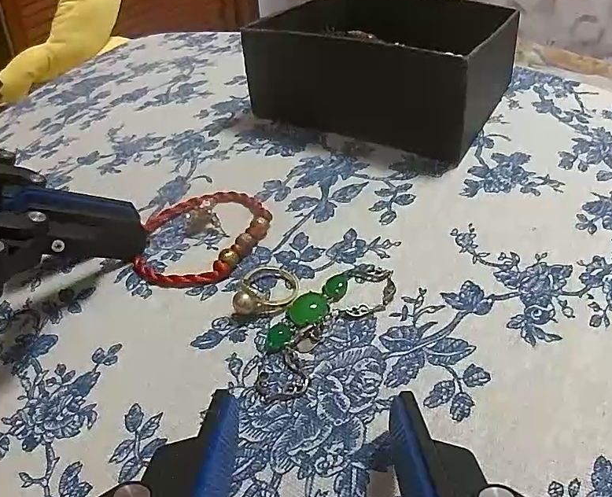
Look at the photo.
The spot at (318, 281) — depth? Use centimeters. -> 18.0 cm.
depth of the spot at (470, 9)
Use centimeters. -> Depth: 28.5 cm.
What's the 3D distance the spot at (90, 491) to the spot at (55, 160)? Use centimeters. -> About 22.7 cm, straight-line.
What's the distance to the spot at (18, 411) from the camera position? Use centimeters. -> The camera is 14.3 cm from the spot at (18, 411).
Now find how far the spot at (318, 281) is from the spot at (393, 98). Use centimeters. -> I'd say 10.5 cm.
